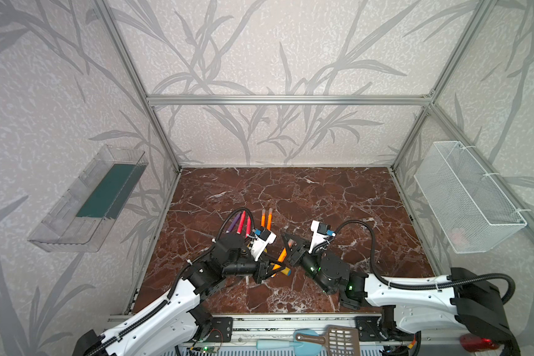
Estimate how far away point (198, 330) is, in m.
0.638
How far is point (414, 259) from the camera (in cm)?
91.2
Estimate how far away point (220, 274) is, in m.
0.584
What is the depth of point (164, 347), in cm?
55.2
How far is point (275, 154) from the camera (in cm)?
122.3
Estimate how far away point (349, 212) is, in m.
1.059
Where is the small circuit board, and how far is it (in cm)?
(205, 349), 71.8 cm
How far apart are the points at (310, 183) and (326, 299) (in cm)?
54.6
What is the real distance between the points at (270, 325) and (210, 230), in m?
0.447
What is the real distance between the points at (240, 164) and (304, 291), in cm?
74.0
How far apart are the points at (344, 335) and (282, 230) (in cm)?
43.5
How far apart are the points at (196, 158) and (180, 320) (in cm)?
83.2
